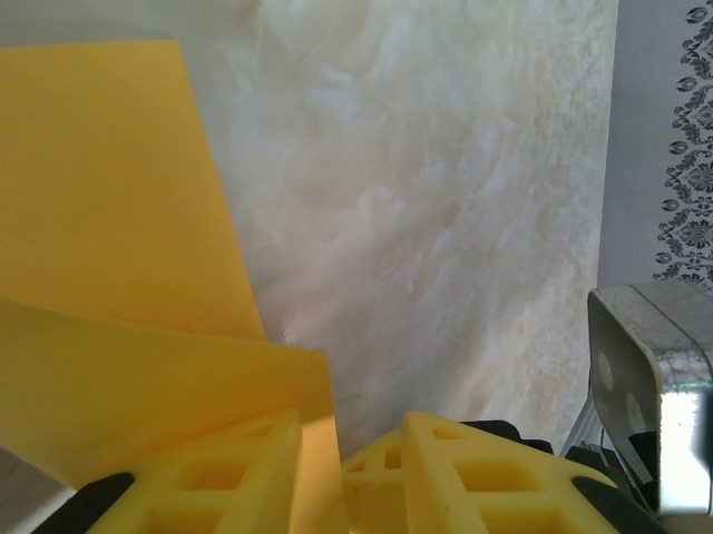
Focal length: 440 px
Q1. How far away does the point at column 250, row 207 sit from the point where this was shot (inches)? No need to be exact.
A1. It's roughly 4 inches from the lens.

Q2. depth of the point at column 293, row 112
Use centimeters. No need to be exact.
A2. Maybe 12 centimeters.

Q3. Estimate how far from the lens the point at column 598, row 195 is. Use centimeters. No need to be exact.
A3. Around 39 centimeters.

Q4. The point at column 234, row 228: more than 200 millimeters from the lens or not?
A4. no

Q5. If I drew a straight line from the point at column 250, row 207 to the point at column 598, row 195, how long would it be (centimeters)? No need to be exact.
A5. ~38 centimeters

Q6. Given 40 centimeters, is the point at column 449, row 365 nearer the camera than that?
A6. yes

